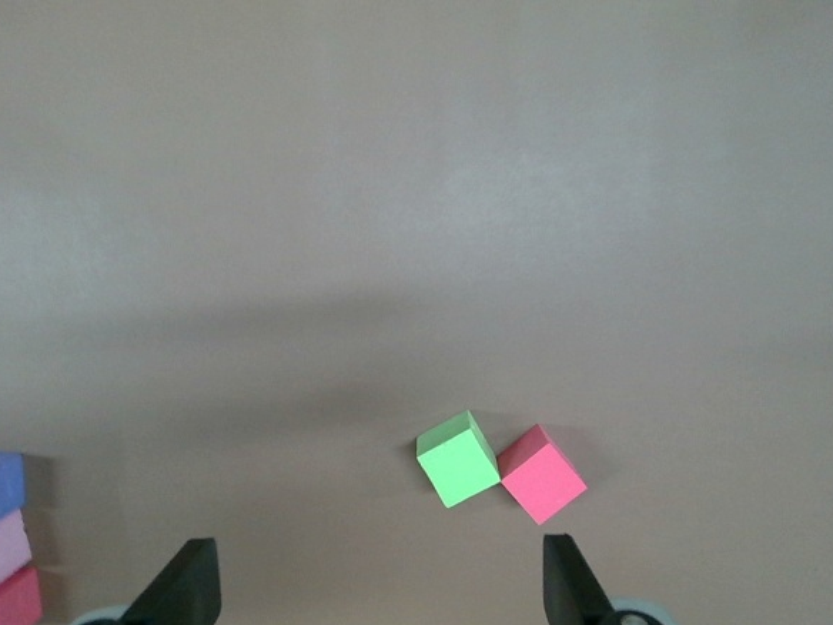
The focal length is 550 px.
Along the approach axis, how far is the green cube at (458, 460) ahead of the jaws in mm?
Roughly 347 mm.
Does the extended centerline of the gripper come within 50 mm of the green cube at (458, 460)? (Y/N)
N.
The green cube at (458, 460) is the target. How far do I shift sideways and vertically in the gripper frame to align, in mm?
Right: 52 mm and down: 90 mm.
